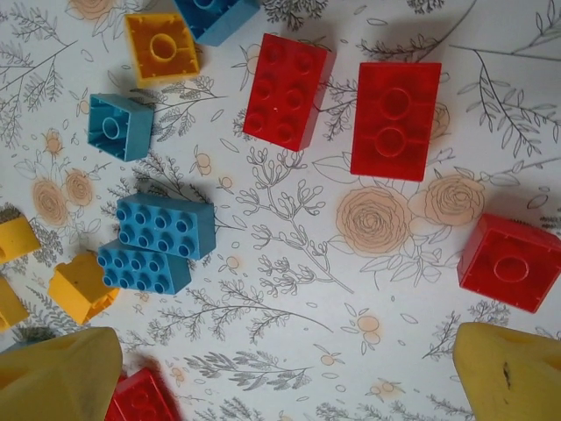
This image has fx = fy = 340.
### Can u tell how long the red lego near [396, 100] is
I make the red lego near [396, 100] about 47 mm.

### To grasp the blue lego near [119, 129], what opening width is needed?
The blue lego near [119, 129]: about 37 mm.

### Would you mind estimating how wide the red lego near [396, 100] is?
It measures about 31 mm.

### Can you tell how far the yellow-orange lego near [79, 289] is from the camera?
Roughly 252 mm from the viewpoint.

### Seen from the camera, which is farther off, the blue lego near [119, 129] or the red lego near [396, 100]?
That would be the blue lego.

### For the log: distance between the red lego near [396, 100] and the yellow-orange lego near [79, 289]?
Roughly 250 mm.

